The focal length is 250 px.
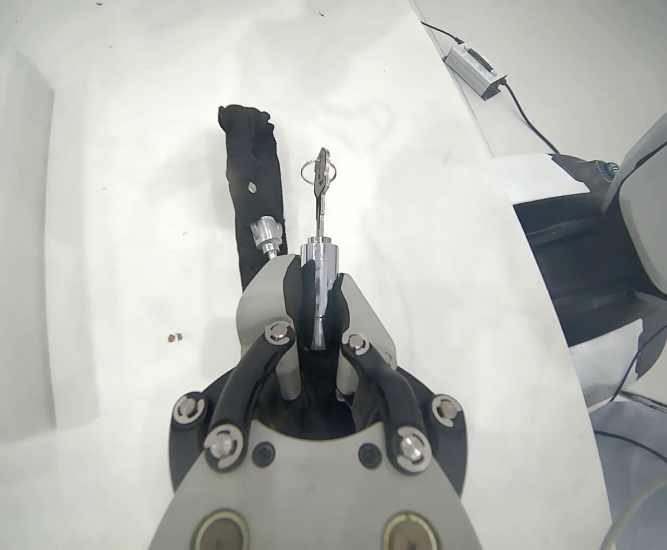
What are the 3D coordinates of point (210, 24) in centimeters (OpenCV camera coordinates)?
(-11.4, -26.6, 23.9)

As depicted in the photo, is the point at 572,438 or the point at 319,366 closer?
the point at 319,366

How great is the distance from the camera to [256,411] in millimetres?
71

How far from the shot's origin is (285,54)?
0.236m

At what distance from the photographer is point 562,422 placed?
171mm

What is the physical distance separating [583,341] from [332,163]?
2.033 ft

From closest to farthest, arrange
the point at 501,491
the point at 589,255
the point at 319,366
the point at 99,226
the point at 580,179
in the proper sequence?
the point at 319,366
the point at 501,491
the point at 99,226
the point at 589,255
the point at 580,179

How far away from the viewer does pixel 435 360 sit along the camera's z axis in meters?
0.175

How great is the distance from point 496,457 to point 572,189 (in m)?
0.693

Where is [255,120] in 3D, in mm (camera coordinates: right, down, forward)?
(-49, -123, 188)

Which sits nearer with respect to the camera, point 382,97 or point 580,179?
point 382,97

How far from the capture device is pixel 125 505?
0.446 ft

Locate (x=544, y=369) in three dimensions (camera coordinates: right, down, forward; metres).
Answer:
(0.173, 0.068, 0.181)

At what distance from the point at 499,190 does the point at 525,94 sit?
1490 millimetres

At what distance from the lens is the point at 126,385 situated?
15.4cm

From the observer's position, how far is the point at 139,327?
164mm

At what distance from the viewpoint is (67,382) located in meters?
0.151

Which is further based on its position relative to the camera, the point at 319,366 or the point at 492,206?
the point at 492,206

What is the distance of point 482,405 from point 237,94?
12.69 inches

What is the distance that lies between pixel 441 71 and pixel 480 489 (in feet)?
1.223

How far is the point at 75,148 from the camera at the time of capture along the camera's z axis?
7.58 inches

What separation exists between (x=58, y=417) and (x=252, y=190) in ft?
0.638

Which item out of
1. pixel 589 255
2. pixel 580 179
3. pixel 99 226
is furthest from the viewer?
pixel 580 179
